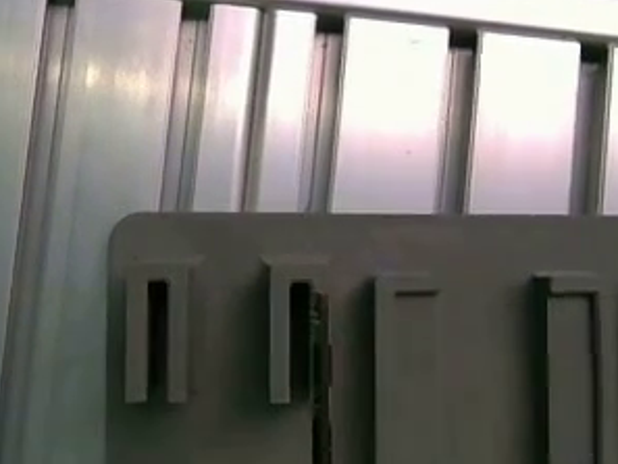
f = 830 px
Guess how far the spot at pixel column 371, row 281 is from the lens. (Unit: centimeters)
23.1 cm.
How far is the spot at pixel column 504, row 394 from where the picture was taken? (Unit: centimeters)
23.3 cm.
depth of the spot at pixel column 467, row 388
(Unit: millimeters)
233 mm.
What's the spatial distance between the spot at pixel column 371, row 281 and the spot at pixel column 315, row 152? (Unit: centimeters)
4.1 cm.
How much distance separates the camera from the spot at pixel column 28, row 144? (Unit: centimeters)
23.1 cm.
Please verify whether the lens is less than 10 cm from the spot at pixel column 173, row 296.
No.
